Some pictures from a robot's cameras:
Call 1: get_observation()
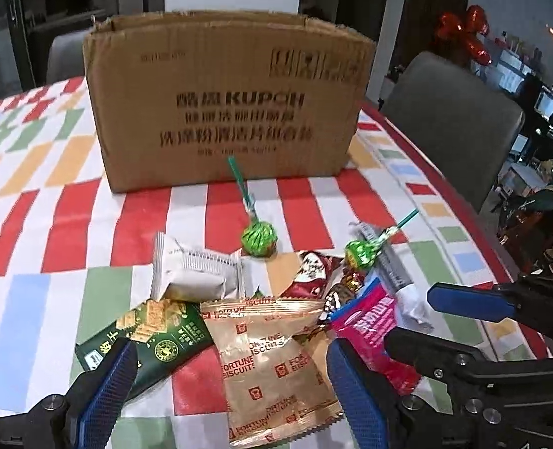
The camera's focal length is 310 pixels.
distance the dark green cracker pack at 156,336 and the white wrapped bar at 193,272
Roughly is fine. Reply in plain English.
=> approx 44 mm
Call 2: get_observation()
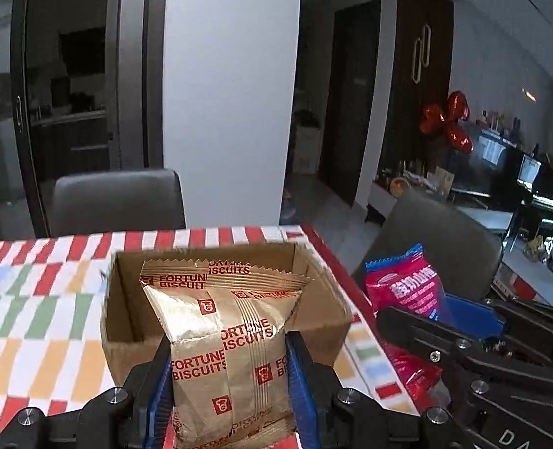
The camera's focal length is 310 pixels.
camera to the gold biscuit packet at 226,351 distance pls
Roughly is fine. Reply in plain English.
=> That's 87 mm.
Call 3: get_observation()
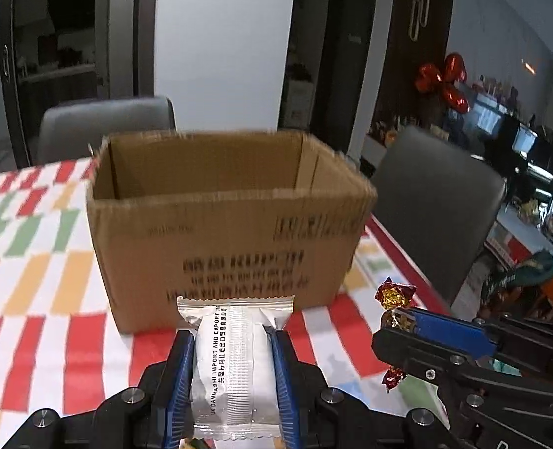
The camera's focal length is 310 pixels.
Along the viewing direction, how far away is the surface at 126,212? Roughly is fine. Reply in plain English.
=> Depth: 180 mm.
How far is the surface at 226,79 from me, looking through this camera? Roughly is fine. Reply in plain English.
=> Looks like 1259 mm.
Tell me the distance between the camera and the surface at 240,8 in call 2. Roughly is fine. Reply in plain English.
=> I'd say 1086 mm.
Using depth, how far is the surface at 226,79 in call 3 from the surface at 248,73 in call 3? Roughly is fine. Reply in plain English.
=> That's roughly 104 mm.
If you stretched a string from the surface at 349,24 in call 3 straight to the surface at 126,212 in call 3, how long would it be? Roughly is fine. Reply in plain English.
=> Looks like 3265 mm.
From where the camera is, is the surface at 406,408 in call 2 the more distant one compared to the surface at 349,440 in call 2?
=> yes
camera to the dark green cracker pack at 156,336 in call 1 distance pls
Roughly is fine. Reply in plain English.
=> Estimated at 157 mm.
